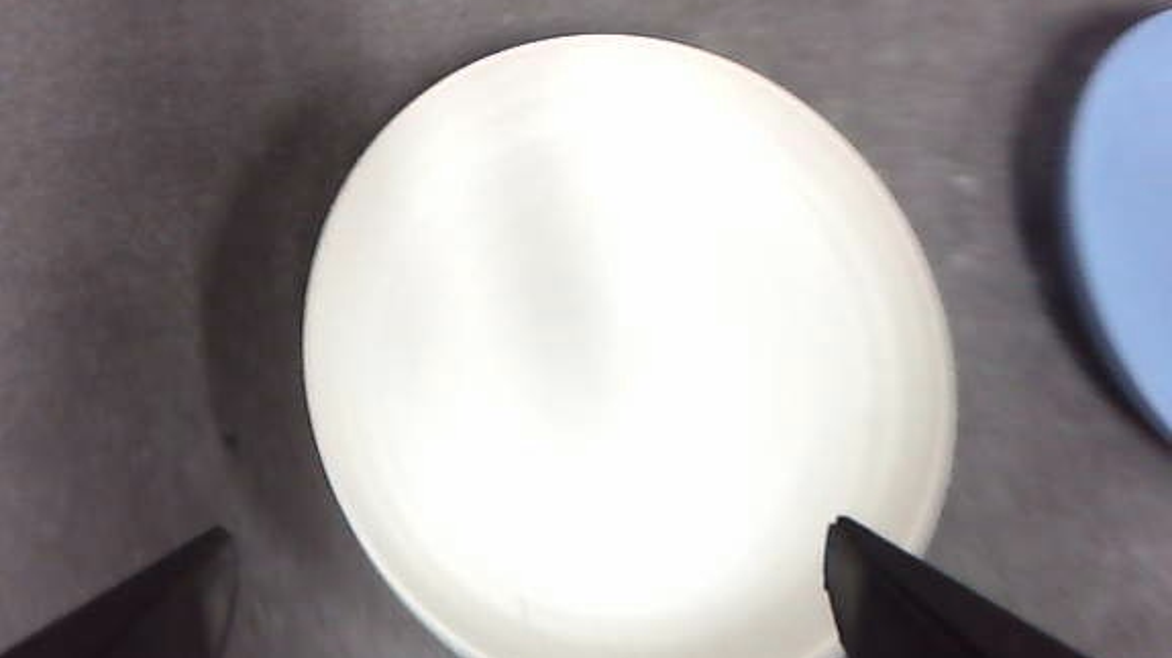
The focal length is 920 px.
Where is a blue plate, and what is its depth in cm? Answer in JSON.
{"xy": [1132, 225], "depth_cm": 35.5}
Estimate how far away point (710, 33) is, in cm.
33.7
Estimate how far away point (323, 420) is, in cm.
25.2
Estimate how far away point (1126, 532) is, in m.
0.333
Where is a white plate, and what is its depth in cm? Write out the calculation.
Position in the image: (622, 365)
Edge pixels: (428, 628), (824, 120)
Size in the image = sqrt((824 - 428)**2 + (628 - 120)**2) = 644 px
Actual size ~ 20.7 cm
Depth = focal length * actual size / size in the image = 920 * 20.7 / 644 = 29.6 cm
